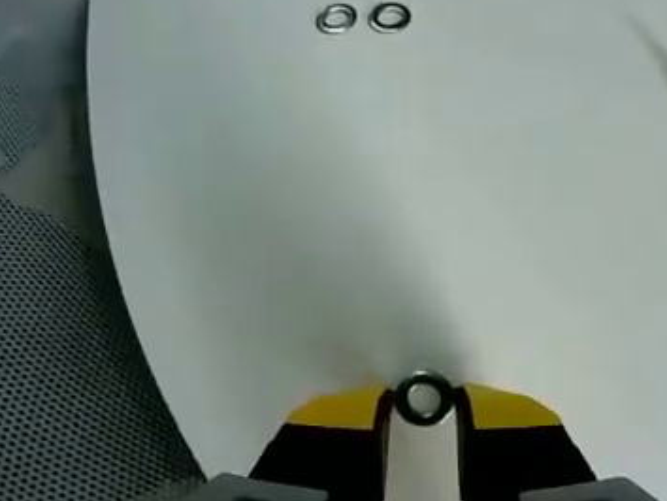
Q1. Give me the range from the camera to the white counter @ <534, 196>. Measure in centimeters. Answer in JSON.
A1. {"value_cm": 12.9}

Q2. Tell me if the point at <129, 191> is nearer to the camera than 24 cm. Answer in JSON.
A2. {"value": true}

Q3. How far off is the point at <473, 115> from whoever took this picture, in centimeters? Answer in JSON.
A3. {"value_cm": 13.9}

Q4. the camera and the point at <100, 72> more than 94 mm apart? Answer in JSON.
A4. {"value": true}

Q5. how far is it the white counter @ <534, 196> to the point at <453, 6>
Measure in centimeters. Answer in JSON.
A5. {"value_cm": 9.7}

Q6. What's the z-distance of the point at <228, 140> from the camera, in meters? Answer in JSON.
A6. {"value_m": 0.159}

